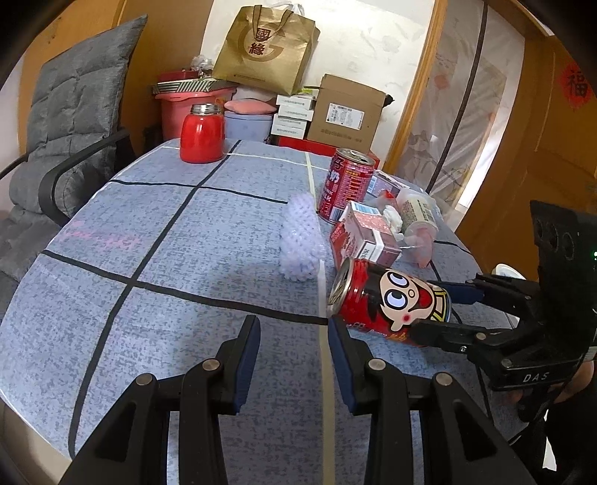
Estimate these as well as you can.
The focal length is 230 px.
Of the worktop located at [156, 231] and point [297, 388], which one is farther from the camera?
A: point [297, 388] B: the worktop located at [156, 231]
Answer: B
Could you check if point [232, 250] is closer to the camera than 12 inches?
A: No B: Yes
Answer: B
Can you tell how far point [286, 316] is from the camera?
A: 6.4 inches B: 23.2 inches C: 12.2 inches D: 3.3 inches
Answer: A
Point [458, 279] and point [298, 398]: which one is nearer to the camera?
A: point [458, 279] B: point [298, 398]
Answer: B
